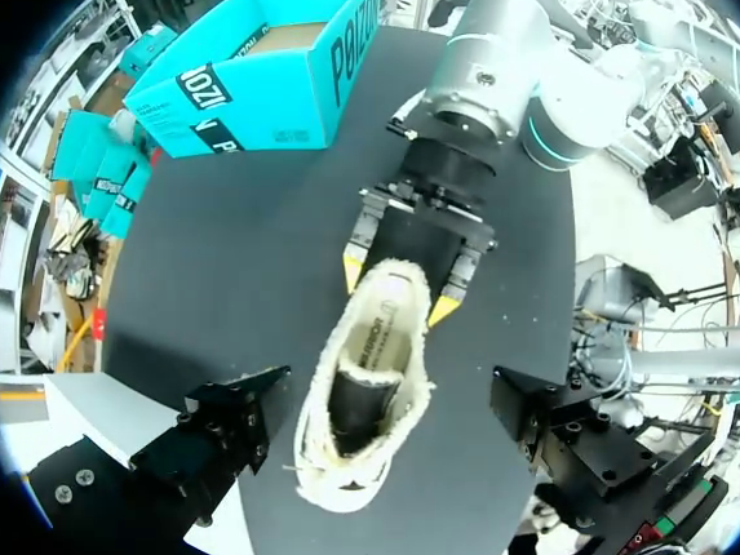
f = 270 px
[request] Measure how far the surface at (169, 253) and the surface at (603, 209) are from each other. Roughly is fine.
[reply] 1864 mm
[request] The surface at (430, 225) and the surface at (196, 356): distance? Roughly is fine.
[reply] 320 mm
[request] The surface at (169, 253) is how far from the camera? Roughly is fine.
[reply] 298 mm
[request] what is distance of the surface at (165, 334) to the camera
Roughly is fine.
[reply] 276 mm
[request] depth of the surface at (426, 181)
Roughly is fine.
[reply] 199 mm
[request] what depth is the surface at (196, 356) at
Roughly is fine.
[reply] 272 mm
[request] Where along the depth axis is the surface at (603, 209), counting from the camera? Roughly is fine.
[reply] 1124 mm
